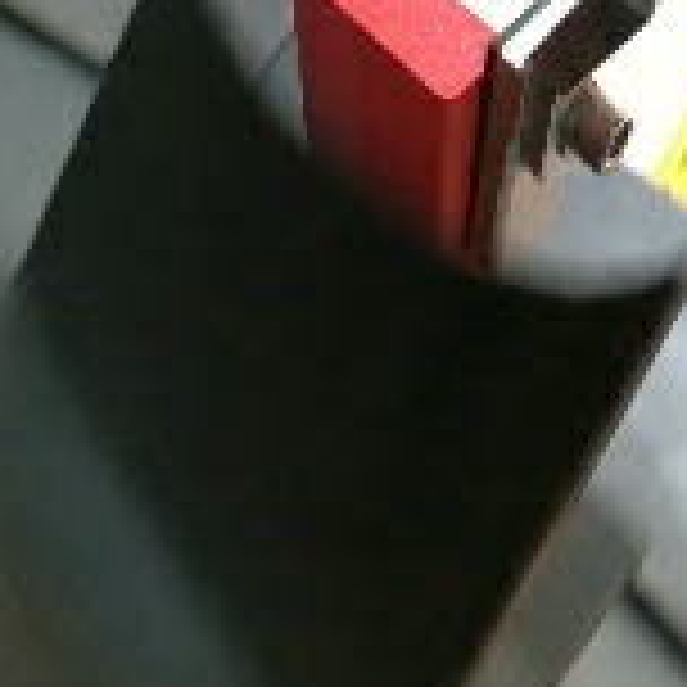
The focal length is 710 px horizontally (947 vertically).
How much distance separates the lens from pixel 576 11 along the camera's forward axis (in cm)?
10.2

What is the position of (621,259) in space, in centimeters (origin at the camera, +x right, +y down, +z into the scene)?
(15.9, -3.6, 39.7)

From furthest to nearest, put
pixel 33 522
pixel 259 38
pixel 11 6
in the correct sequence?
pixel 259 38
pixel 11 6
pixel 33 522

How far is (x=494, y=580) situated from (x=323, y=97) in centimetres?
7.2

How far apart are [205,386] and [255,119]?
0.123ft

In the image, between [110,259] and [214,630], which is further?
[110,259]

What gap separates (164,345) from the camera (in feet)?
0.445

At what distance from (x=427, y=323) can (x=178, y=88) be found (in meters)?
0.069

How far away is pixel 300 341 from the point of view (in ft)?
0.387

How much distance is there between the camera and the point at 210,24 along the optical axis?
0.139 m

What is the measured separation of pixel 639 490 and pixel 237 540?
0.247 meters

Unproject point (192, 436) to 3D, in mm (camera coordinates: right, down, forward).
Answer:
(-27, 12, 129)

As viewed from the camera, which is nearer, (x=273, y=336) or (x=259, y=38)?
(x=273, y=336)

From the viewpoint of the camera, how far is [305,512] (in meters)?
0.113

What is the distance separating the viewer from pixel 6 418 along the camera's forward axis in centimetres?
12.1

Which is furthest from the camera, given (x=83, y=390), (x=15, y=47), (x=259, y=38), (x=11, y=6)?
(x=259, y=38)

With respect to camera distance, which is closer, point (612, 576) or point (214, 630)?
point (214, 630)

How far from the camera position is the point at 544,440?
9.5 centimetres

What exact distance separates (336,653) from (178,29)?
0.316 feet

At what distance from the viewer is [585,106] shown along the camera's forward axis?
10.2 centimetres

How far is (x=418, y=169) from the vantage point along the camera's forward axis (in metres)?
0.118

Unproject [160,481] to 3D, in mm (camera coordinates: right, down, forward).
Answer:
(-33, 19, 132)
